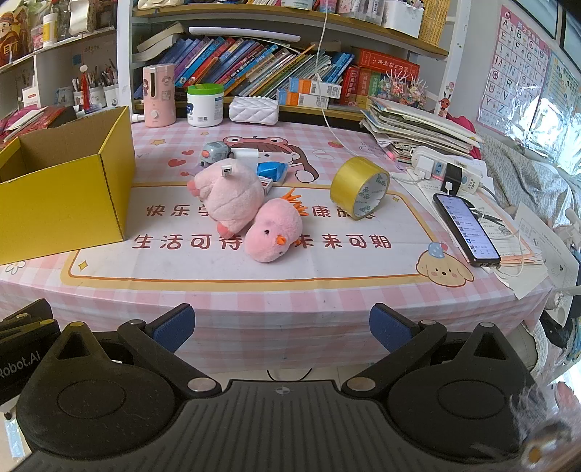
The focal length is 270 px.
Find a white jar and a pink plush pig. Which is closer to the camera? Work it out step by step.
White jar: pixel (204, 97), depth ~ 55.9 cm
Pink plush pig: pixel (232, 199), depth ~ 28.6 cm
Comparison: 28.6 < 55.9
Answer: pink plush pig
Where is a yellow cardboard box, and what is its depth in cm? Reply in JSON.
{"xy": [65, 179], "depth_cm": 21.5}
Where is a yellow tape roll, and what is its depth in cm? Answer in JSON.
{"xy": [360, 184], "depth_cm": 33.4}
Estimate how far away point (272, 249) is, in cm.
28.1
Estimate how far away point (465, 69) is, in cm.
80.3
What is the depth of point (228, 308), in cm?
25.3
